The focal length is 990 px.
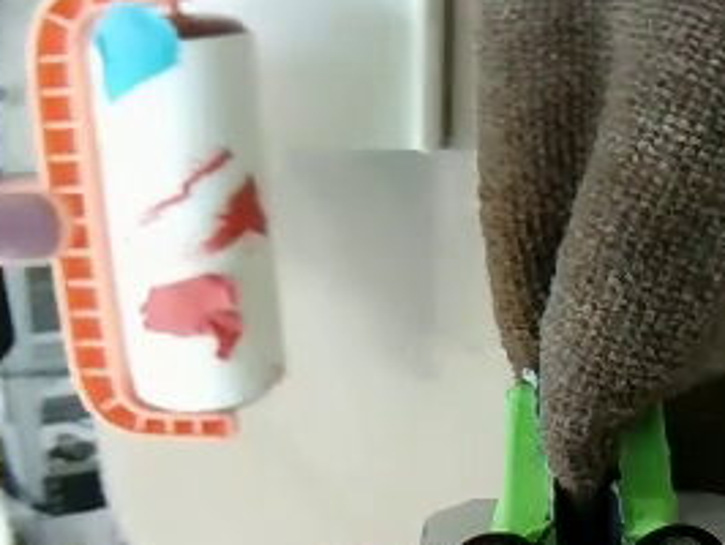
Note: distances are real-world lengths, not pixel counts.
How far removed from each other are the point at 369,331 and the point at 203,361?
112mm

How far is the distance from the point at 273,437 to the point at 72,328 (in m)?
0.19

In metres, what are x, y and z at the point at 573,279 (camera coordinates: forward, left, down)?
(0.121, -0.026, 0.001)

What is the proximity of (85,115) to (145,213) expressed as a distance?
3.3cm

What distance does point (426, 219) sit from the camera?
1.094 feet

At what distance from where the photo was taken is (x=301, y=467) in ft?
1.46

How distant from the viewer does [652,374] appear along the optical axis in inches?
4.73

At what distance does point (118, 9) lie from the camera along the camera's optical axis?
248 mm

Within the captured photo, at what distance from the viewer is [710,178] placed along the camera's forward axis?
11.1 centimetres

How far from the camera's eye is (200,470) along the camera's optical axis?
0.56 m

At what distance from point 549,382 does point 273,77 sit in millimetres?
221

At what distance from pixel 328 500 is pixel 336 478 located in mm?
17

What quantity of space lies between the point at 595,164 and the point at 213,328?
0.555ft

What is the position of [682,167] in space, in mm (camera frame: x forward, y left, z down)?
(111, -37, -12)

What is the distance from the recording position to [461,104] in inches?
12.13

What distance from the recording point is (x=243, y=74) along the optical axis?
10.15 inches

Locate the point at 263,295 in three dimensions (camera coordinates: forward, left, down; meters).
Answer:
(0.279, 0.028, 0.007)

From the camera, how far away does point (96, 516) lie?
6.941 ft
